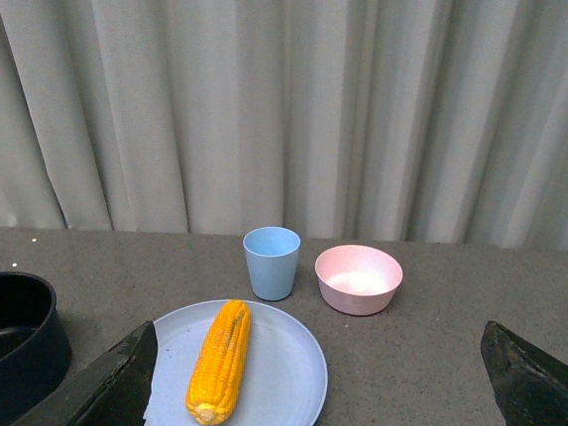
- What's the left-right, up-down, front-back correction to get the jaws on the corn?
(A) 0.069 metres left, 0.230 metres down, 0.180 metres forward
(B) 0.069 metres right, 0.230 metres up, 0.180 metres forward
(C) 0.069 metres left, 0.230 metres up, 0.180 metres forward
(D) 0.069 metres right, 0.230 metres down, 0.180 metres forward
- (A) 0.069 metres left, 0.230 metres down, 0.180 metres forward
